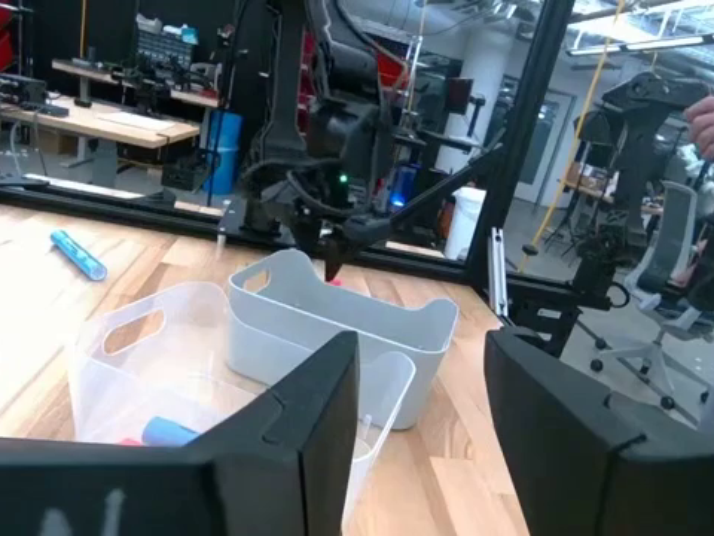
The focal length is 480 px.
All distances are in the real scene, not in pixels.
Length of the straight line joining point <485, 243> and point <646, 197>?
Going straight from point <485, 243> to point <646, 197> covers 0.29 m.
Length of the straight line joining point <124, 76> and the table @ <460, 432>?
Going straight from point <124, 76> to the table @ <460, 432> covers 4.14 m.
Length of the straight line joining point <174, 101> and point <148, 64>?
Going straight from point <174, 101> to point <148, 64> covers 0.57 m.
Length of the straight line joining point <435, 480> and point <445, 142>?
Going straight from point <435, 480> to point <445, 142> covers 3.56 m.
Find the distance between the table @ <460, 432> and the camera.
From where the picture was taken, the table @ <460, 432> is about 0.41 m away.
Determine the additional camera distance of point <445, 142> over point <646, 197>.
The additional distance from the camera to point <445, 142>, beyond point <646, 197>, is 2.88 m.
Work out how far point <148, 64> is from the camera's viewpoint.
The camera sees point <148, 64> at a depth of 4.04 m.
